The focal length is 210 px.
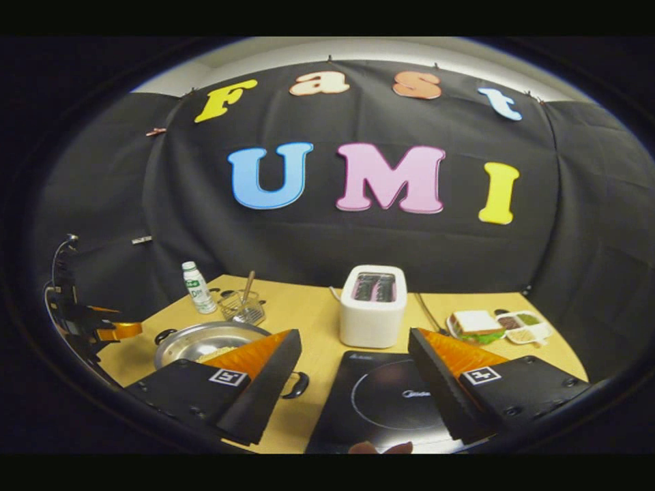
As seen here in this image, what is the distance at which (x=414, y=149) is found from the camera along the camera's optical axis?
0.568m

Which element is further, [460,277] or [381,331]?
[460,277]

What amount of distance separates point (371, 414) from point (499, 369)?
0.245m

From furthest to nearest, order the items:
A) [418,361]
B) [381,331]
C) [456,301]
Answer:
[456,301]
[381,331]
[418,361]

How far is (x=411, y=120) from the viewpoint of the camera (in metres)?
0.532

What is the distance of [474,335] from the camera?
1.043 ft

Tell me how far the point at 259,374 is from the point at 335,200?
0.670 m

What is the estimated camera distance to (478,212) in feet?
1.877

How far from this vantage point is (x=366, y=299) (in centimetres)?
36.7

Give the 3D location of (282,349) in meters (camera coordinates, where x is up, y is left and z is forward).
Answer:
(-0.071, 0.030, 0.109)

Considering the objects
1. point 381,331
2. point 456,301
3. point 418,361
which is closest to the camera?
point 418,361

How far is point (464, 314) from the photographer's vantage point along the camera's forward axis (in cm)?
38.7

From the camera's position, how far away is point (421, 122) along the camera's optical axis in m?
0.524

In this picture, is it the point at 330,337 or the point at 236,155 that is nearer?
the point at 330,337

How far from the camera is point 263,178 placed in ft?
2.403

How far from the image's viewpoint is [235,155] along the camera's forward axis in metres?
0.703

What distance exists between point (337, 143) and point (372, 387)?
763 millimetres

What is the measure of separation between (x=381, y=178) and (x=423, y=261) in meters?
0.363

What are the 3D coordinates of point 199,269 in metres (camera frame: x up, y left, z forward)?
(-0.110, 0.629, 0.842)

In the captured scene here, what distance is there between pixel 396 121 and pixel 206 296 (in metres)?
0.860

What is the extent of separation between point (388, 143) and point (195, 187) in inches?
30.83

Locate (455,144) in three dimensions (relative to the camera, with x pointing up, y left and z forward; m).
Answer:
(0.415, -0.419, 0.519)
